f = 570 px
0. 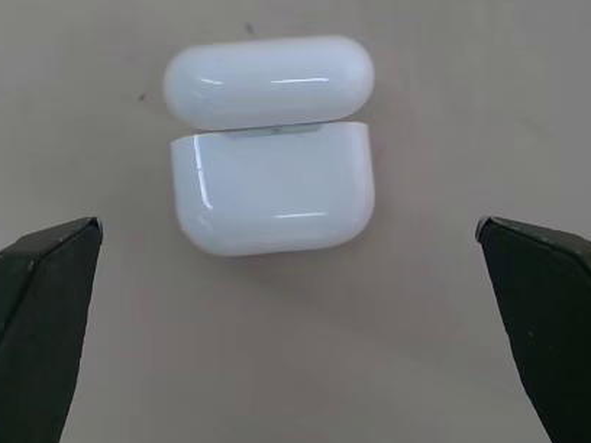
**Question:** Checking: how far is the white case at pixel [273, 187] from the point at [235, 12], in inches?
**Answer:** 2.4 inches

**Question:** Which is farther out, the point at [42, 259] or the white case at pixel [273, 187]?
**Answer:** the white case at pixel [273, 187]

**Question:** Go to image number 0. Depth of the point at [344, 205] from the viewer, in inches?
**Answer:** 5.5 inches

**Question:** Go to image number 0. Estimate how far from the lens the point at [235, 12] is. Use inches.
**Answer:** 6.4 inches

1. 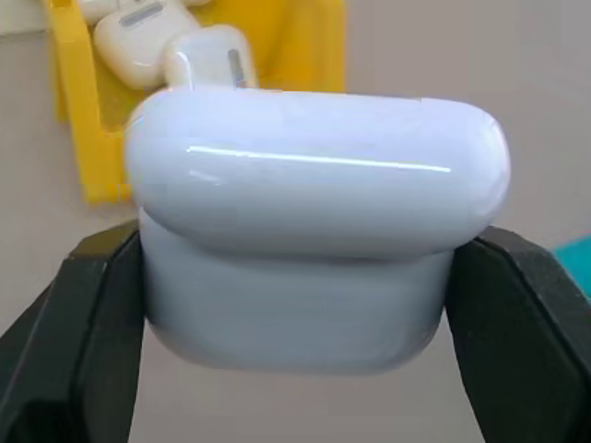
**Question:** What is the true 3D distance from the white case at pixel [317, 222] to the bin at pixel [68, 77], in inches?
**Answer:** 6.5 inches

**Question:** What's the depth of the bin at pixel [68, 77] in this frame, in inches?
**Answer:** 8.0 inches

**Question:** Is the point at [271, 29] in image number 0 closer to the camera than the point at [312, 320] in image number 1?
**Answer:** no

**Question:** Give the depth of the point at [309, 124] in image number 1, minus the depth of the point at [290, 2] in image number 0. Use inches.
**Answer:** -3.6 inches

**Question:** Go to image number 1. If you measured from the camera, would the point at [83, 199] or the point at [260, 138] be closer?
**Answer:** the point at [260, 138]

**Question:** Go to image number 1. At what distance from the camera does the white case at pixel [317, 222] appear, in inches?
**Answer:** 2.9 inches

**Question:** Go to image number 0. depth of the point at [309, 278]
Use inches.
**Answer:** 5.8 inches

